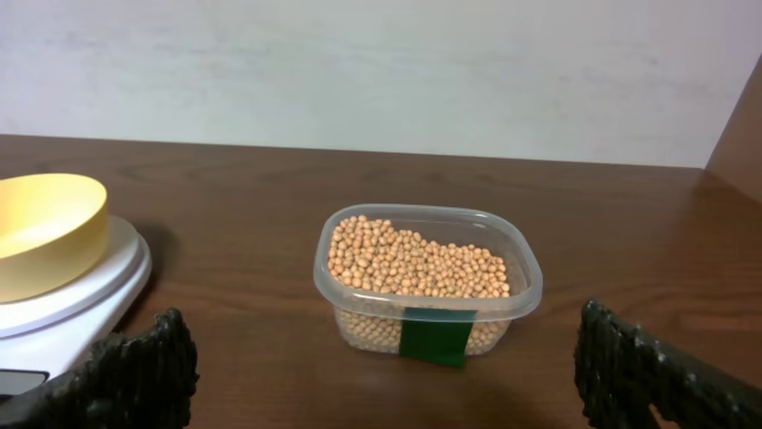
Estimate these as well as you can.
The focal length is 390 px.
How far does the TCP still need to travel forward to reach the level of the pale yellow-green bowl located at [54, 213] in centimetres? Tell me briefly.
Roughly 22cm ahead of the tips.
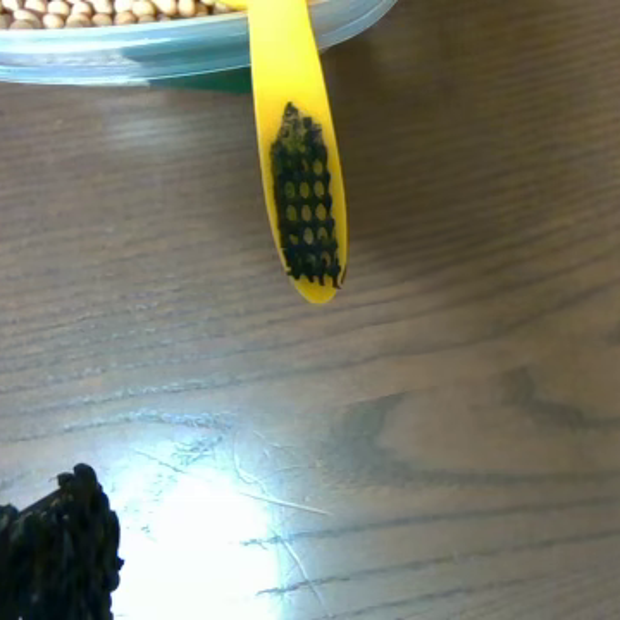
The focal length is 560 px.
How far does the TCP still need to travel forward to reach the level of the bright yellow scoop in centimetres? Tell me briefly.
Roughly 9cm ahead of the tips.
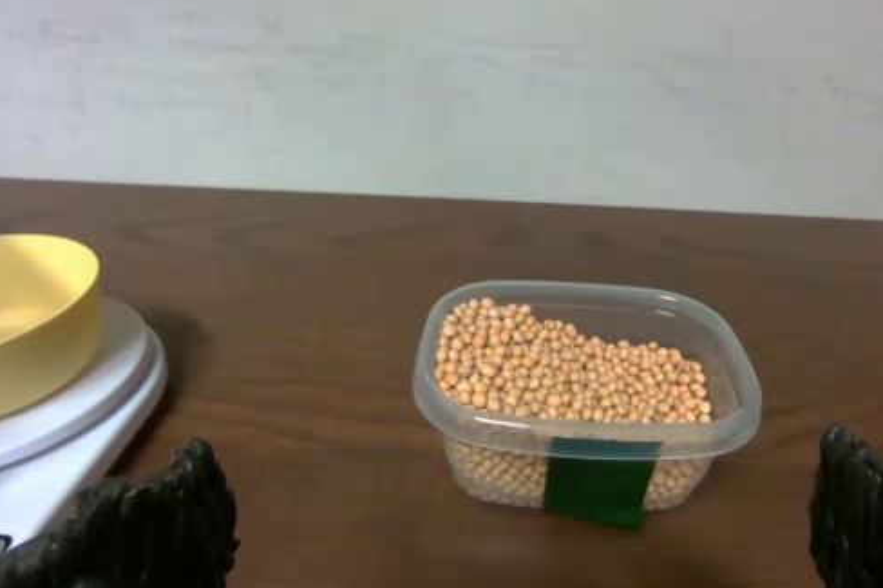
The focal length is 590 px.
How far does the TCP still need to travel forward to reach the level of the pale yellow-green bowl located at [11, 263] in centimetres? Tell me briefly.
Roughly 22cm ahead of the tips.
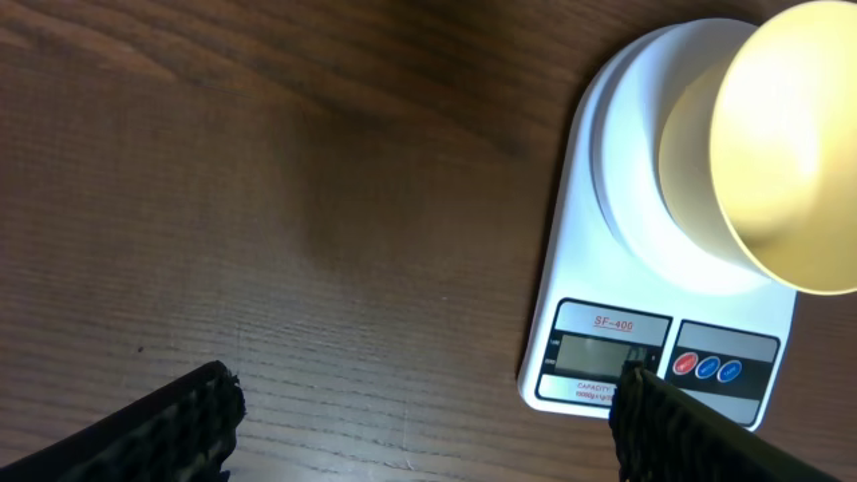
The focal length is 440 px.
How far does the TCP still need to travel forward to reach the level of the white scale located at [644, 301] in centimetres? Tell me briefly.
Roughly 12cm ahead of the tips.
